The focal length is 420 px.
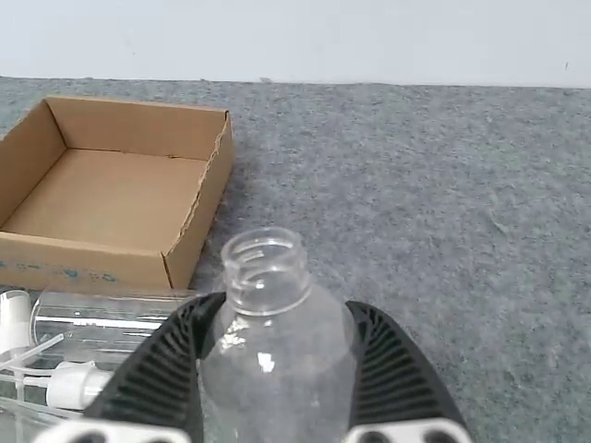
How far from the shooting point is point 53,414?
0.219 meters

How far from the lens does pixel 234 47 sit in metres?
0.448

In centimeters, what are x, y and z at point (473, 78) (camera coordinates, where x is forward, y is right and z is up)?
(47.0, 19.0, 16.1)

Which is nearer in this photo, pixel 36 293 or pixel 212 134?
pixel 36 293

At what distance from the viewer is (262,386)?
10.6 centimetres

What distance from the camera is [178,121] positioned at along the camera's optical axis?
1.154ft

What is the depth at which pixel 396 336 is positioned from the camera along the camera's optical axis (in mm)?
103

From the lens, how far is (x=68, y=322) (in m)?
0.253

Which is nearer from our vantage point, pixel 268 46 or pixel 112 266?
pixel 112 266

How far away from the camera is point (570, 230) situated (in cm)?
32.2

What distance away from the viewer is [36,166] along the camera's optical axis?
34.6 centimetres

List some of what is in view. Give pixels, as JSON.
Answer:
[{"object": "clear bottle", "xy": [267, 341]}]

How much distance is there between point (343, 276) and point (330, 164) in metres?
0.124

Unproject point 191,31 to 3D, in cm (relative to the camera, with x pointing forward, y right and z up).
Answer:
(43.7, -11.8, 19.9)

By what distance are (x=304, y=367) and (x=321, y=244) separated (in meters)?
0.204

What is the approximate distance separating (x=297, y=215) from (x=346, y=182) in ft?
0.191

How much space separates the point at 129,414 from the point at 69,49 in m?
0.483

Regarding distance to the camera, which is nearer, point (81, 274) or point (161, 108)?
point (81, 274)
